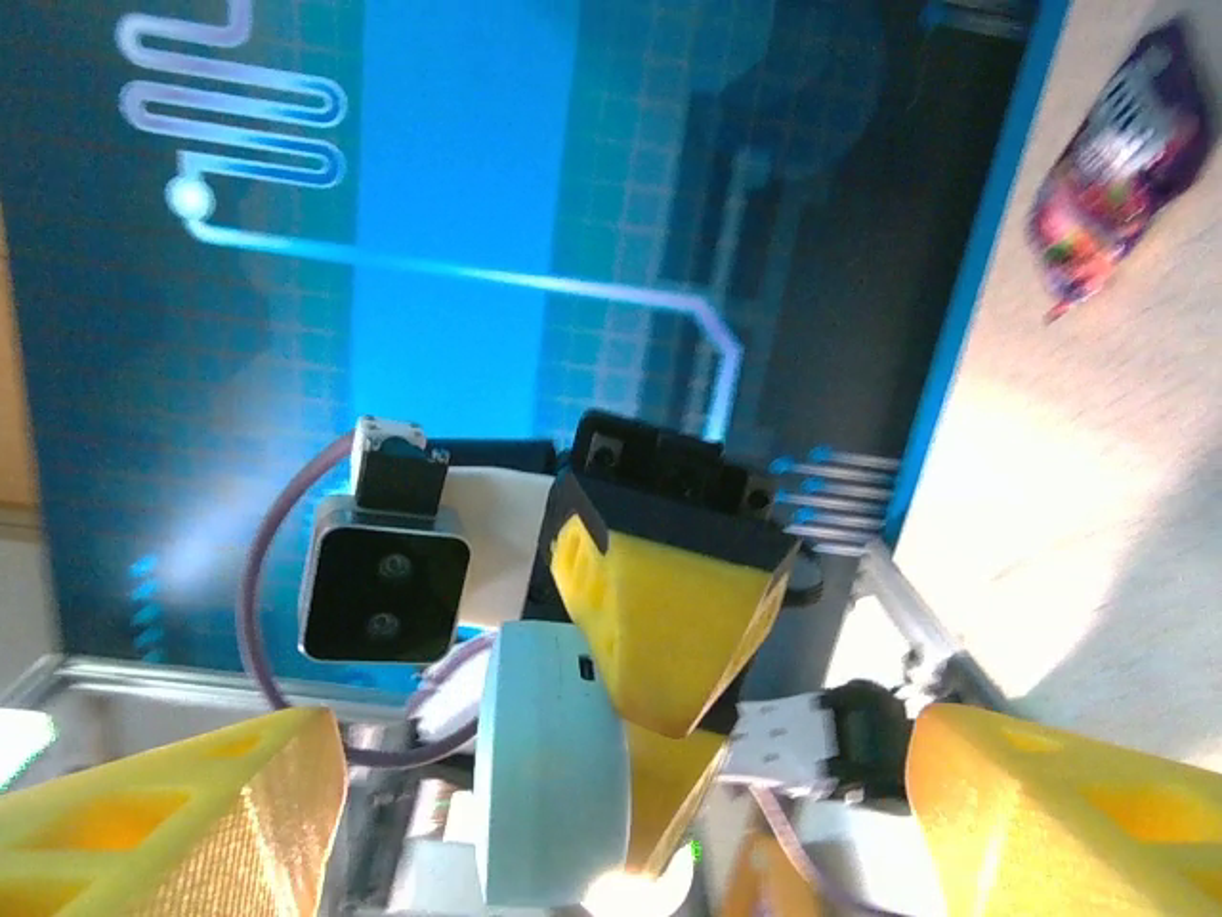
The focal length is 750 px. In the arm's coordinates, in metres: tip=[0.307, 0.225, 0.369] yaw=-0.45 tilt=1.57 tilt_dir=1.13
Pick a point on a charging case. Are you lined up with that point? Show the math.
Charging case: at (554, 812)
Going straight down, the gripper lands: right of the picture
Gap right in the picture ~ -0.034 m
Gap up in the picture ~ 0.016 m
Picture right, in the arm's axes = (cos(yaw), sin(yaw)) = (cos(-0.45), sin(-0.45)) = (0.900, -0.435)
Picture up, in the arm's axes = (-sin(yaw), cos(yaw)) = (0.435, 0.900)
Move = gap right * picture right + gap up * picture up = -0.034 * (0.900, -0.435) + 0.016 * (0.435, 0.900) = (-0.024, 0.029) m
New position = tip + move = (0.307, 0.225) + (-0.024, 0.029) = (0.283, 0.254) m
Length of the move = sqrt((-0.024)**2 + 0.029**2) = 0.038 m
Lined up (within 0.02 m)? 0.038 >= 0.02, so no
